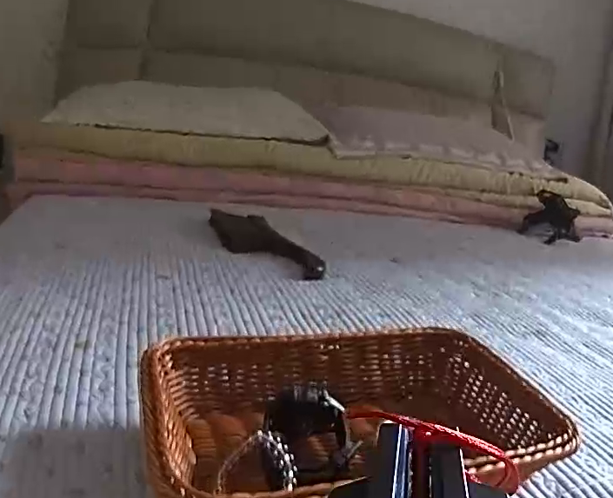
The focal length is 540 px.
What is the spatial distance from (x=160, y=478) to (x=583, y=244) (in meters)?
1.42

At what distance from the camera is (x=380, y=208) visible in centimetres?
133.0

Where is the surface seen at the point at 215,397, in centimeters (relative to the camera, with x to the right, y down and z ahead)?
(-7.6, 11.6, 41.5)

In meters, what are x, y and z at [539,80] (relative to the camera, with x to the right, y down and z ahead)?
(0.946, -0.735, 2.036)

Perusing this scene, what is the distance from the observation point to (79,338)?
1.690ft

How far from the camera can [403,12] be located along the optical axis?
6.357 ft

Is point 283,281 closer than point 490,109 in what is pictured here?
Yes

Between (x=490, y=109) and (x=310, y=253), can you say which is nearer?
(x=310, y=253)

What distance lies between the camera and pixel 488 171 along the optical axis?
143.1cm

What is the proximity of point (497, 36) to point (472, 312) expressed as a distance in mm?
1746

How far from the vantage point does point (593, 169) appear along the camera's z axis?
7.522 feet

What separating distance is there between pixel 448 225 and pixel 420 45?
888 mm

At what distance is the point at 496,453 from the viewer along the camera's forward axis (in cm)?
30.4

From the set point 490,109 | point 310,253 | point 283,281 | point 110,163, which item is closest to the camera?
point 283,281

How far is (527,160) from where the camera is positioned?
1.52 m

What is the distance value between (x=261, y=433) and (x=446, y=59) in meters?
1.87

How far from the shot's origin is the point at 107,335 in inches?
20.92

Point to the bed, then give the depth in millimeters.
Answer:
(1, 400), 389 millimeters
